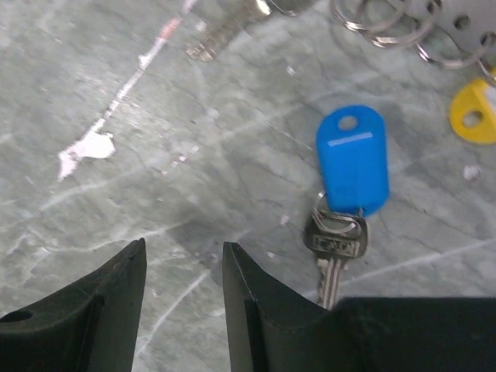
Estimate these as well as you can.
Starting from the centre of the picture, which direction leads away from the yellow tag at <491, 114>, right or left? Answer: left
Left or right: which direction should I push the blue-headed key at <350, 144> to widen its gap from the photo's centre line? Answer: right
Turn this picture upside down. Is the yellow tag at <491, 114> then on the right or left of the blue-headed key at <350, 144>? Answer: left
